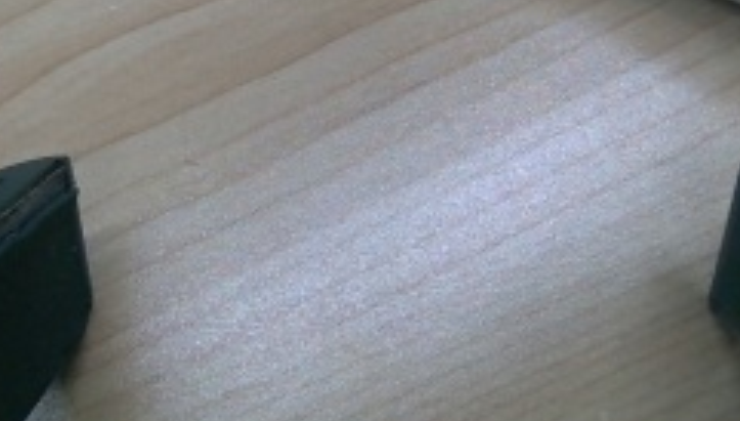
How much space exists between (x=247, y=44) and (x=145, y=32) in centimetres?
1.8

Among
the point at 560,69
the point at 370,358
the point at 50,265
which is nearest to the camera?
the point at 50,265

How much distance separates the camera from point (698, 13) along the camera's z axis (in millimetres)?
125

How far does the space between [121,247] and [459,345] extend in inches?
2.12

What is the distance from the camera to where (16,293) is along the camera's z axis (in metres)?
0.07

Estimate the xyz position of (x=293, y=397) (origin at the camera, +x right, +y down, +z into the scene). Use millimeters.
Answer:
(-11, 27, 96)

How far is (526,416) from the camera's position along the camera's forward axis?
0.317ft

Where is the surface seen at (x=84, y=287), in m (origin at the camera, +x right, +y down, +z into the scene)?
(-0.039, 0.010, 0.090)

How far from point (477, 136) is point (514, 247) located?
0.066 feet

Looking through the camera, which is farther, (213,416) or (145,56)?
(145,56)

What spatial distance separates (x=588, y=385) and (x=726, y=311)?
0.91 inches

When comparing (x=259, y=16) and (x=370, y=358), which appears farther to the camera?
(x=259, y=16)

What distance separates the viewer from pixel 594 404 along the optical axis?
98 millimetres

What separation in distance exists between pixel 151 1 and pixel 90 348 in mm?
63

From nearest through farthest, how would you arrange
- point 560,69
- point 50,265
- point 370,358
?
1. point 50,265
2. point 370,358
3. point 560,69

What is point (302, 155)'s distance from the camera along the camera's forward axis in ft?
0.36

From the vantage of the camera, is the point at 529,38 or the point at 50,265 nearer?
the point at 50,265

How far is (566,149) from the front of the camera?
0.371ft

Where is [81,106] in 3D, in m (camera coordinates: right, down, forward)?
(-0.049, -0.018, 0.111)

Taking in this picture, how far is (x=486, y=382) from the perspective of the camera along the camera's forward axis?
98 millimetres

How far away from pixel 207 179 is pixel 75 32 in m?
0.04

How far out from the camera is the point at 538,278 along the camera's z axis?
0.10 m

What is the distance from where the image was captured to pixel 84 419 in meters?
0.09
